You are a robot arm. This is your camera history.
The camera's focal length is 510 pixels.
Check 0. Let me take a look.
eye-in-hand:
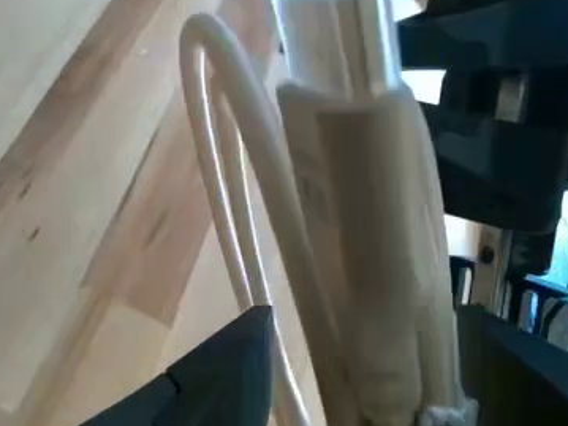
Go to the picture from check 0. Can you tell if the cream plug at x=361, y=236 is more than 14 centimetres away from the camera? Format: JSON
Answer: {"value": false}
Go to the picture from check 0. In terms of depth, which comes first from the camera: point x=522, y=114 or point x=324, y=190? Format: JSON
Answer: {"value": "point x=324, y=190"}
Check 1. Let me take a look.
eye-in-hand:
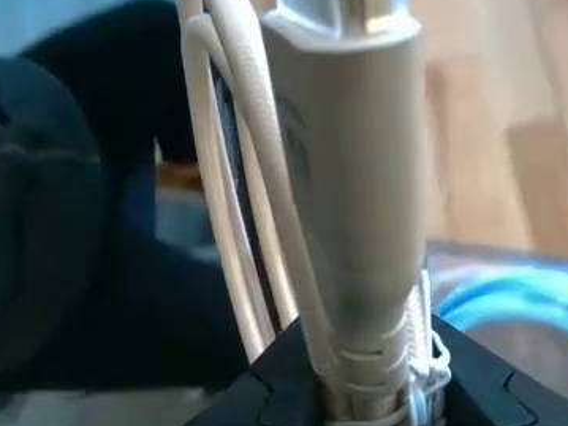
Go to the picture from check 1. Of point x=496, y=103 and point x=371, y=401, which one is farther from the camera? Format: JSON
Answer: {"value": "point x=496, y=103"}
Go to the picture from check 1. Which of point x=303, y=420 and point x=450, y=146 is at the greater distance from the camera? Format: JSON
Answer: {"value": "point x=450, y=146"}
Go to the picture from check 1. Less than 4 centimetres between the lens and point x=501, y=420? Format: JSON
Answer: {"value": false}
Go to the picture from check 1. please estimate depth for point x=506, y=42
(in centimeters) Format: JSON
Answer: {"value_cm": 37.2}
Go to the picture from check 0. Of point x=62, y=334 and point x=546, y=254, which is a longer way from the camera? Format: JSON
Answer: {"value": "point x=62, y=334"}
